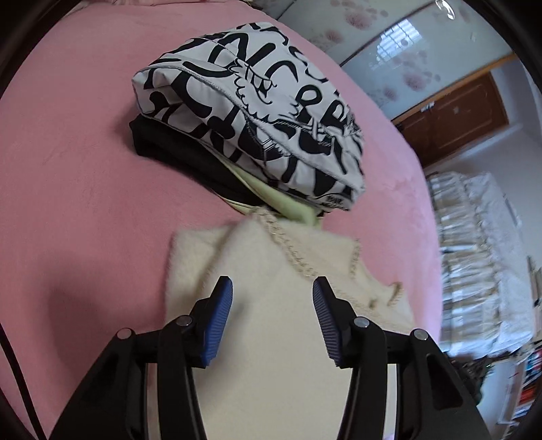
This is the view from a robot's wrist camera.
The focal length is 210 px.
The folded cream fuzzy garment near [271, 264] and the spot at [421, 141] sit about 113.6 inches from each other.
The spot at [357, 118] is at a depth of 26.4 inches.
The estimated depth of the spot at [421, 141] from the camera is 78.2 inches.
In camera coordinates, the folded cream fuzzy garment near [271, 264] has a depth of 9.0 inches.
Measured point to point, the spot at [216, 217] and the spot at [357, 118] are 28.2 inches apart.
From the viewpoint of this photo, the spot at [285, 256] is 9.5 inches away.
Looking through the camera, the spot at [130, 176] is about 7.7 inches away.
